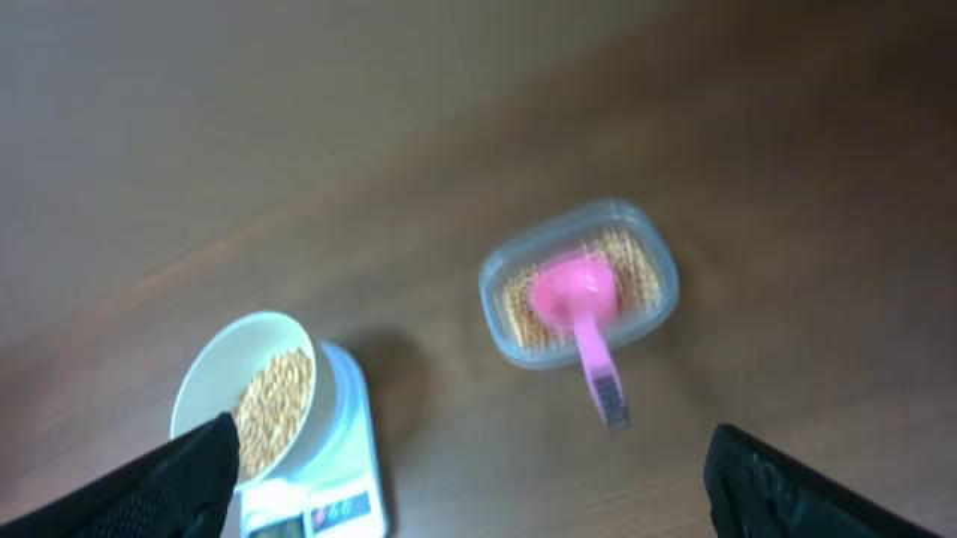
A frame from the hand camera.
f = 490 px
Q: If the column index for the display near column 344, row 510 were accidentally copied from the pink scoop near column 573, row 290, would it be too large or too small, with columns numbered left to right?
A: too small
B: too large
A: B
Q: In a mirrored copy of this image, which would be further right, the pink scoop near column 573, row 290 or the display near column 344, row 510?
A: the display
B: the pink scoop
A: A
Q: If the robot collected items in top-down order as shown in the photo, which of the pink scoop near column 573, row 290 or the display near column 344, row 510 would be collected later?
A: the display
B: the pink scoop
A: A
